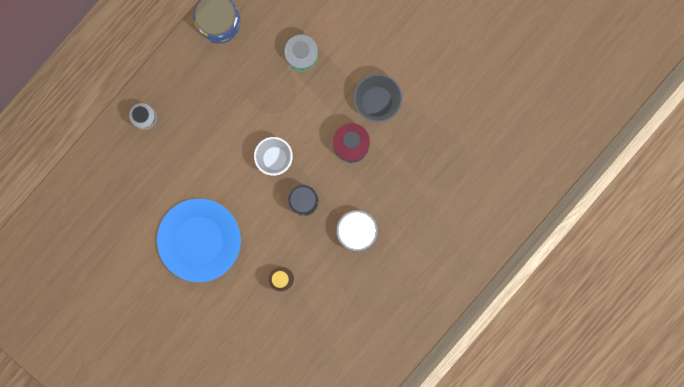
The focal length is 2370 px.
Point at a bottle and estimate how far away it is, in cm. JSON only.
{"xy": [301, 52], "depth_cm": 426.2}
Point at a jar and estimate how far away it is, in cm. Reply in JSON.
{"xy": [217, 20], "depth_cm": 424.5}
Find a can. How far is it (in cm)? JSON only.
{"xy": [303, 200], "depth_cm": 424.4}
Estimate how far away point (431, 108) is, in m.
4.383
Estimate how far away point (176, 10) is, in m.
5.138
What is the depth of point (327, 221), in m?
4.377
